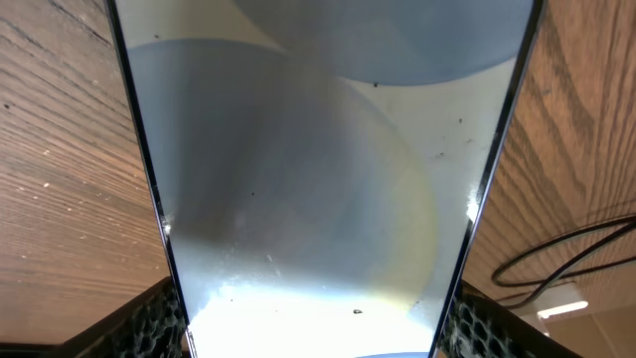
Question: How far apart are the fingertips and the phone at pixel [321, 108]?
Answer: 56 millimetres

